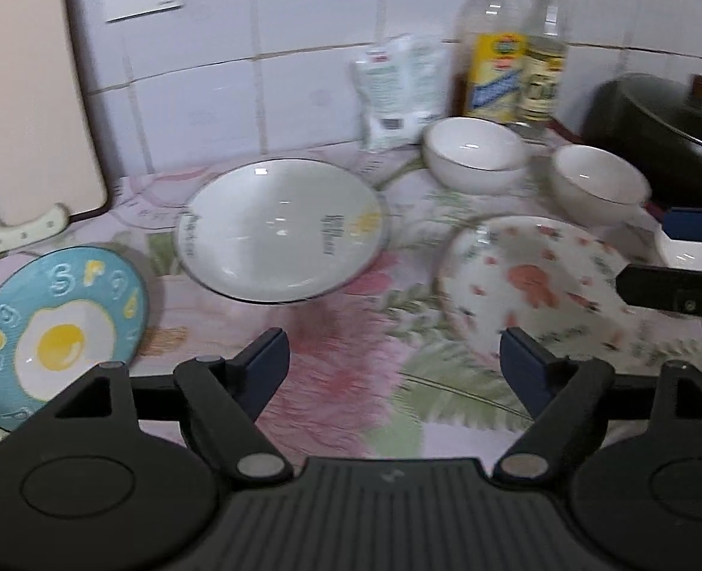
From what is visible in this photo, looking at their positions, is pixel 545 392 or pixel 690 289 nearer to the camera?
pixel 545 392

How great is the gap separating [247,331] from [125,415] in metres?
0.295

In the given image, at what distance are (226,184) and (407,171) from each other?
0.693 ft

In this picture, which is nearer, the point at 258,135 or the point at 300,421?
the point at 300,421

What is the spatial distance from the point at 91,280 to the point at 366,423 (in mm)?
288

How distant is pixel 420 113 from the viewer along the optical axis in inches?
20.67

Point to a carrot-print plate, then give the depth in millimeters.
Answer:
[536,287], 394 millimeters

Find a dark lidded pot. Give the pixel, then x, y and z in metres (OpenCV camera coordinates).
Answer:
(680,130), at (0.424, -0.190, 0.443)

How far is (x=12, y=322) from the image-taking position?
34.7 centimetres

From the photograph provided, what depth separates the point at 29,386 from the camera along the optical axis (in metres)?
0.315

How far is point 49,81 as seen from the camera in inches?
13.89

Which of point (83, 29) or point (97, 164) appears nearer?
point (83, 29)

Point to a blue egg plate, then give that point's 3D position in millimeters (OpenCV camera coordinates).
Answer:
[57,332], at (-272, 51, 353)

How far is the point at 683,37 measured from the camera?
23.51 inches

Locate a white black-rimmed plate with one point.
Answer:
(283, 230)

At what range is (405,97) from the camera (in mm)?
507

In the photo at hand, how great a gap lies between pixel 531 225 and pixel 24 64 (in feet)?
1.804

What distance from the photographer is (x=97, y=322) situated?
36.5cm

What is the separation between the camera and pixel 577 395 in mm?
82

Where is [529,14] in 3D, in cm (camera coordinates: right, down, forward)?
(23.6, -35.9, 49.2)

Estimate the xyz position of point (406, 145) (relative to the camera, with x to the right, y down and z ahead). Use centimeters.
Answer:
(7.0, -17.7, 55.2)
